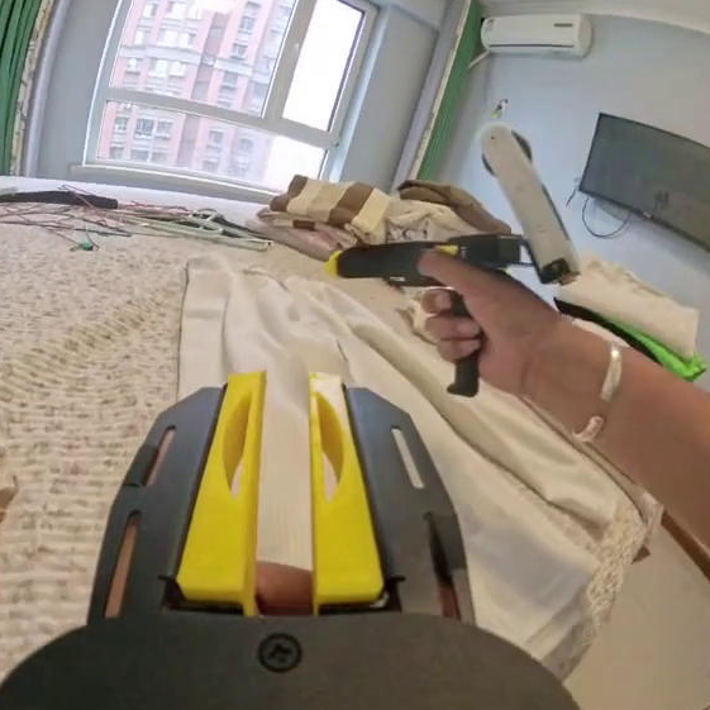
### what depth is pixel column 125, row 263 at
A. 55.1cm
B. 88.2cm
A. 55.1cm

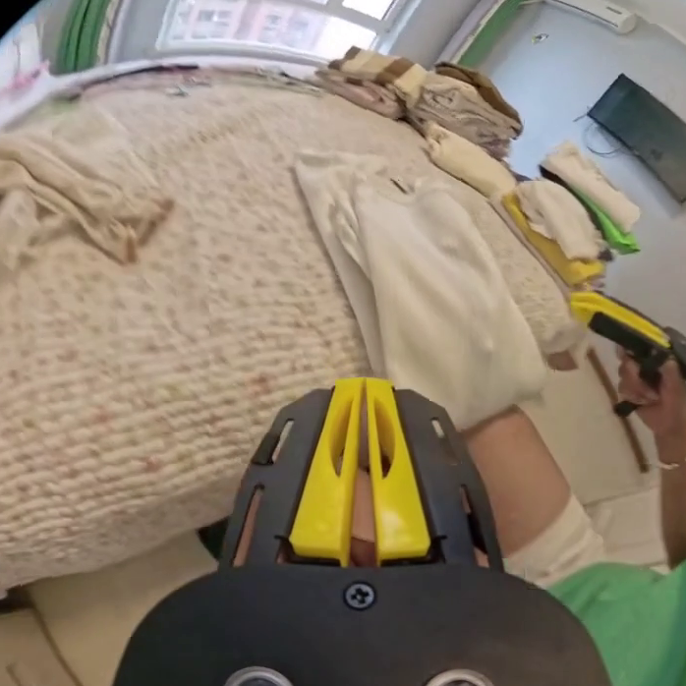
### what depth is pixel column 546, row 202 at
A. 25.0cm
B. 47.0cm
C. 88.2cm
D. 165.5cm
B. 47.0cm

